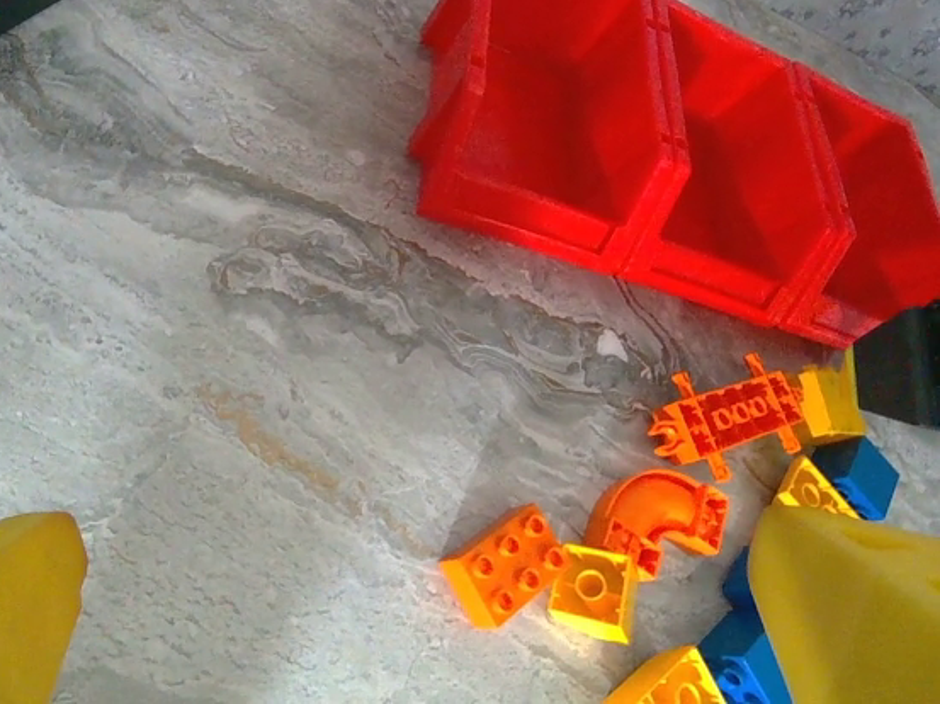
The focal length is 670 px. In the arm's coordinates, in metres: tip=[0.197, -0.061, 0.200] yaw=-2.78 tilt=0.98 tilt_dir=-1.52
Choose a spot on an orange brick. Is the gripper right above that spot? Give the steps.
Orange brick: pixel (503, 563)
Where the gripper would land: (204, 598)
Error right in the picture ≈ 0.119 m
Error up in the picture ≈ 0.016 m
Picture right, in the arm's axes = (cos(yaw), sin(yaw)) = (cos(-2.78), sin(-2.78)) = (-0.935, -0.354)
Picture up, in the arm's axes = (-sin(yaw), cos(yaw)) = (0.354, -0.935)
Move = error right · picture right + error up · picture up = 0.119 · (-0.935, -0.354) + 0.016 · (0.354, -0.935) = (-0.106, -0.057) m
Goal = tip + move = (0.197, -0.061) + (-0.106, -0.057) = (0.091, -0.118) m
Length of the move = √((-0.106)² + (-0.057)²) = 0.120 m
Lined up (within 0.02 m)? 0.120 ≥ 0.02, so no
